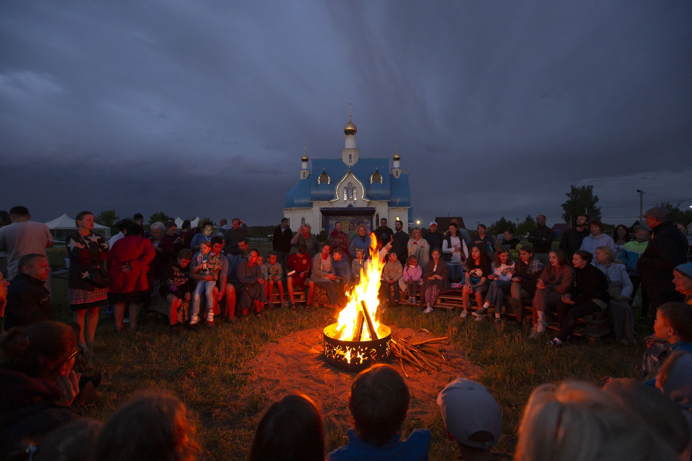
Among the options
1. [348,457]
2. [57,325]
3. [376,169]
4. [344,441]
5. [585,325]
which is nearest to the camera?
[348,457]

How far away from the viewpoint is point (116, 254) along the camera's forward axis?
6238mm

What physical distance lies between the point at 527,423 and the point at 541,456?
91 mm

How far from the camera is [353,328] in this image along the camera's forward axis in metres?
5.65

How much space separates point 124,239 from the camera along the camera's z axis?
244 inches

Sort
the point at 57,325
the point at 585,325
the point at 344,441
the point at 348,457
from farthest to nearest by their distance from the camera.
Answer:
1. the point at 585,325
2. the point at 344,441
3. the point at 57,325
4. the point at 348,457

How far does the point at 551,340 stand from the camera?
227 inches

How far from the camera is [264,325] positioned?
6824 mm

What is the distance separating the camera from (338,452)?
1.90 m

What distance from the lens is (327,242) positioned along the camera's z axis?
9.81m

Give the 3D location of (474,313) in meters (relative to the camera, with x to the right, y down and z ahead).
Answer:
(2.77, 1.78, 7.37)

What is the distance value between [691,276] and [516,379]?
2.32m

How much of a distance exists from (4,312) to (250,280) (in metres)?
3.87

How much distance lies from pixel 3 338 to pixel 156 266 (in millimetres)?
5289

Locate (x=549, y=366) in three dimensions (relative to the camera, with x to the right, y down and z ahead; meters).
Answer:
(2.86, 1.91, 4.80)

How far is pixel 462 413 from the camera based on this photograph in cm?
198

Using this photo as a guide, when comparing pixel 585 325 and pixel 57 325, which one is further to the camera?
pixel 585 325

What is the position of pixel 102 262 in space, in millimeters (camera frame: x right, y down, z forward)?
(-4193, 554, 5875)

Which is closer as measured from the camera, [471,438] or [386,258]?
[471,438]

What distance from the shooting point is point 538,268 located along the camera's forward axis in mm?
6746

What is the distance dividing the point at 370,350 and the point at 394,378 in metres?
3.01

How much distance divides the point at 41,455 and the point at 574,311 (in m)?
6.64

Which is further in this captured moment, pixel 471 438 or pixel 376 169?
pixel 376 169
